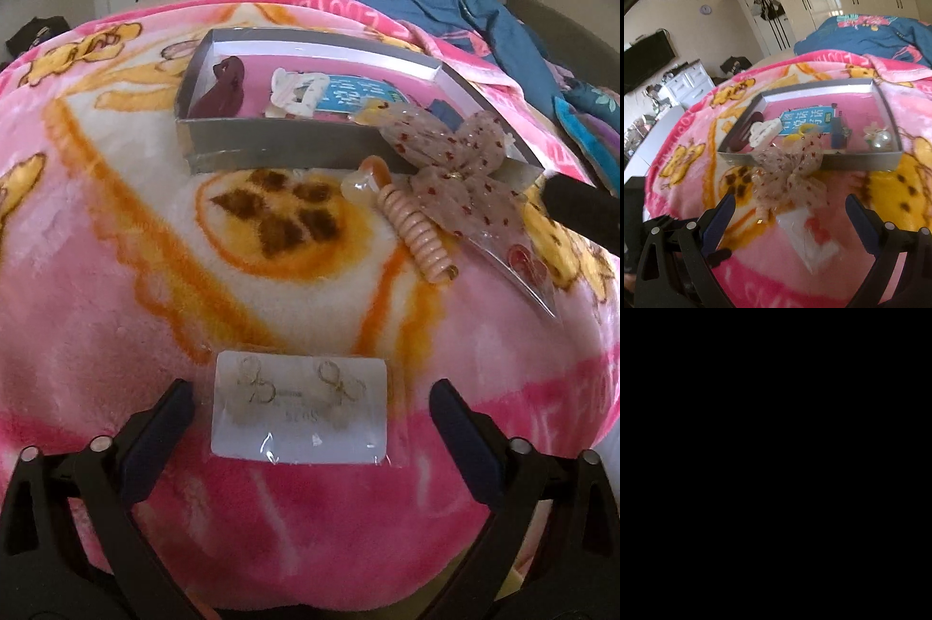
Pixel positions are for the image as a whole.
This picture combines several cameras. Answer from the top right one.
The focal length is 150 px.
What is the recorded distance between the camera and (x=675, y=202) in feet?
0.835

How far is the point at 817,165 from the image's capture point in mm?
153

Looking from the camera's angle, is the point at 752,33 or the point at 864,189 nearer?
the point at 864,189

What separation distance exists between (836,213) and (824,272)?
7.1 cm

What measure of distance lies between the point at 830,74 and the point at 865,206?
399mm

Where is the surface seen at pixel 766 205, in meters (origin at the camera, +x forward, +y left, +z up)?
(0.164, 0.014, -0.061)

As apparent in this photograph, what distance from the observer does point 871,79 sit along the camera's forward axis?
0.253 metres

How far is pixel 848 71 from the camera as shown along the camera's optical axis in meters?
0.347

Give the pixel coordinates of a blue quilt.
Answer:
(875,35)

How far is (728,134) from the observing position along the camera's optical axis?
29.7 centimetres

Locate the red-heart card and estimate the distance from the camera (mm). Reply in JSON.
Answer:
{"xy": [811, 234], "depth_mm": 128}

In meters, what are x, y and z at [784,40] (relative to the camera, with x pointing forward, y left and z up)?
(2.489, -0.080, 2.506)

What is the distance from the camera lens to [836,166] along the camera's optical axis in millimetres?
182

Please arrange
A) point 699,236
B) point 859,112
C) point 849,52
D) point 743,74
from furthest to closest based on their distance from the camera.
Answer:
point 743,74
point 849,52
point 859,112
point 699,236

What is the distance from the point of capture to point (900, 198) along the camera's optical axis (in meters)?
0.122

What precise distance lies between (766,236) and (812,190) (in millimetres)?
84

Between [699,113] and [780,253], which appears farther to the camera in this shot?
[699,113]

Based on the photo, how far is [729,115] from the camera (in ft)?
1.464

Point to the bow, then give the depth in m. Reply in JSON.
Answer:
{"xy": [789, 170], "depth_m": 0.168}

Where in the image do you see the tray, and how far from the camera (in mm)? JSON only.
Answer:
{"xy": [858, 161], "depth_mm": 161}

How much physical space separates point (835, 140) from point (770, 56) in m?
1.377

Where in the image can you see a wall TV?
(642,61)
